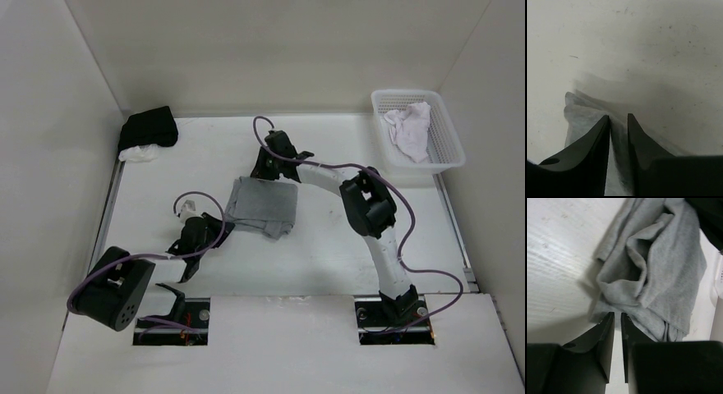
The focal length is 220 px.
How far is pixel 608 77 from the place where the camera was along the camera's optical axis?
0.586ft

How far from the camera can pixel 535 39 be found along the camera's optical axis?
0.716 ft

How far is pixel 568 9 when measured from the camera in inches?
7.22

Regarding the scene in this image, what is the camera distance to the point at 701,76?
0.449ft

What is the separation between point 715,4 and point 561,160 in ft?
0.378

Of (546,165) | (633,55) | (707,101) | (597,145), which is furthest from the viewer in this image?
(633,55)

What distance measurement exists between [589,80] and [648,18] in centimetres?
7.6

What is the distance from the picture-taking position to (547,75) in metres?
0.222

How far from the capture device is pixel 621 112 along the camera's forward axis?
0.180 metres

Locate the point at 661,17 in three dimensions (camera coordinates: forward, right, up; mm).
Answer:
(141, 24, 53)

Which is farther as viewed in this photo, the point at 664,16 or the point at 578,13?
the point at 578,13

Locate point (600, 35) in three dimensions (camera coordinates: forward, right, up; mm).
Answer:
(172, -20, 50)

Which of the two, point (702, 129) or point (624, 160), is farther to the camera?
point (624, 160)

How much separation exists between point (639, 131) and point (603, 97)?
0.083 m

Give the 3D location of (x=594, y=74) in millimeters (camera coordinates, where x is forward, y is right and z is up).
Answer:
(186, -26, 21)

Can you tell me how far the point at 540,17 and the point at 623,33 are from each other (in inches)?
3.80

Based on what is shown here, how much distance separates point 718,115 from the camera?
13.8 cm

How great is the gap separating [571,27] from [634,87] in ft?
0.255

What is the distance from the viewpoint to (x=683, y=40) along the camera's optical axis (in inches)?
5.39

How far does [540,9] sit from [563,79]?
0.071 meters

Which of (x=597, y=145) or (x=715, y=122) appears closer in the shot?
(x=597, y=145)

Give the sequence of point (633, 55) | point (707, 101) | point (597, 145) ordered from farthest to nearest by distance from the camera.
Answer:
point (633, 55)
point (707, 101)
point (597, 145)

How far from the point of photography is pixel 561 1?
185 millimetres
